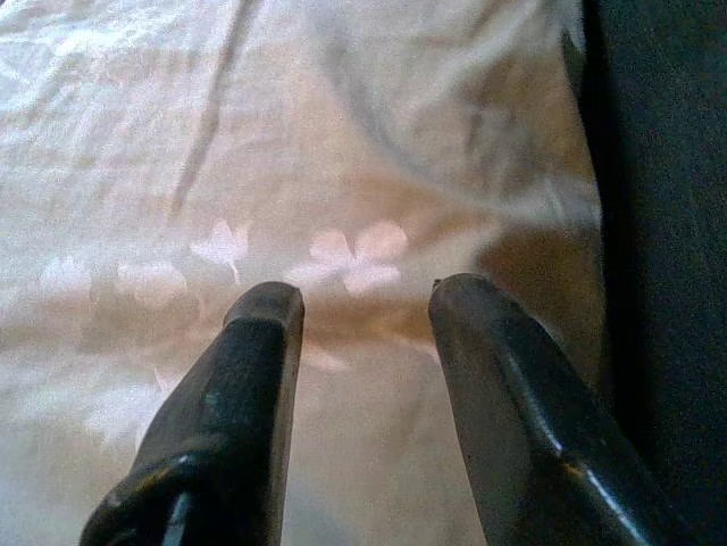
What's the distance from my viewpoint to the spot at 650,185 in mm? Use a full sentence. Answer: Looking through the camera, the spot at 650,185 is about 211 mm away.
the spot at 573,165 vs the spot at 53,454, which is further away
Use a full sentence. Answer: Between the spot at 573,165 and the spot at 53,454, the greater distance from the camera belongs to the spot at 573,165.
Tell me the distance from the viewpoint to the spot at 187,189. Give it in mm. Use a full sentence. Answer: The depth at the spot at 187,189 is 187 mm.
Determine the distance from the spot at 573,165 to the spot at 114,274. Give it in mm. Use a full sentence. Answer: The 3D distance between the spot at 573,165 and the spot at 114,274 comes to 191 mm.
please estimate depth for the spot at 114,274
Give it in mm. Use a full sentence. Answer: Seen from the camera, the spot at 114,274 lies at a depth of 179 mm.
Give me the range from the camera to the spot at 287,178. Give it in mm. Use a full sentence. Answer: The photo places the spot at 287,178 at a depth of 181 mm.
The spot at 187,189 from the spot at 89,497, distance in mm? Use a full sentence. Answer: The distance of the spot at 187,189 from the spot at 89,497 is about 117 mm.
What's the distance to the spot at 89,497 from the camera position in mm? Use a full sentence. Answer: The range from the camera to the spot at 89,497 is 157 mm.
